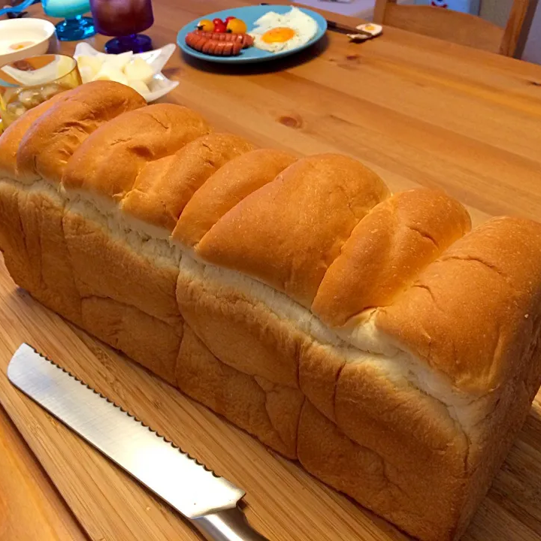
Depth-wise, how much farther is the blue plate at (249, 20) than the glass tumbler at (32, 83)?
A) 236 mm B) 150 mm
Answer: A
Depth-wise, how much farther is the white bowl at (1, 43) than the spot at (282, 346)?
A) 166 mm B) 310 mm C) 579 mm D) 1081 mm
Answer: C
Now find how far the white plate at (152, 61) is from the glass tumbler at (32, 83).
A) 200 mm B) 342 mm
Answer: A
Estimate the distance from the camera to the white plate at (152, 61).
A) 1128 mm B) 4016 mm C) 2128 mm D) 7578 mm
Answer: A
The spot at (370, 59) is further than the spot at (373, 339) by how much?
A) 513 mm B) 248 mm
Answer: A
How far from the white bowl at (1, 43) is the blue plate at (249, 20)?
A) 359 mm B) 239 mm
Answer: A
Distance between the spot at (400, 272) and the spot at (370, 59) please
A) 296 mm B) 150 mm C) 584 mm
Answer: C
